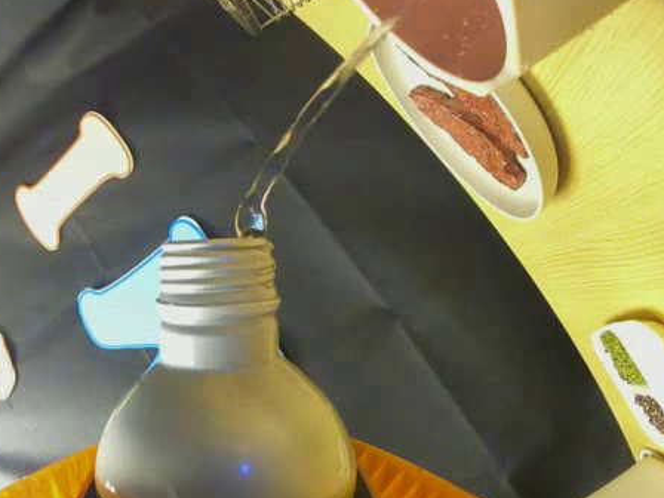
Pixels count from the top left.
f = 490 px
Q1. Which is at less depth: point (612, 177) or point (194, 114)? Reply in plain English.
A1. Comparing how far point (612, 177) and point (194, 114) are from the camera, the nearer is point (612, 177).

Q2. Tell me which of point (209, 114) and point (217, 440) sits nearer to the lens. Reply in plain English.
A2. The nearer to the camera, of point (209, 114) and point (217, 440), is point (217, 440).

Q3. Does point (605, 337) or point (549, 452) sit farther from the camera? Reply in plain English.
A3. Of point (605, 337) and point (549, 452), the more distant from the viewpoint is point (549, 452).

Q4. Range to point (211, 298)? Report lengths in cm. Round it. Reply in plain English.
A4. Point (211, 298) is at a depth of 10 cm.

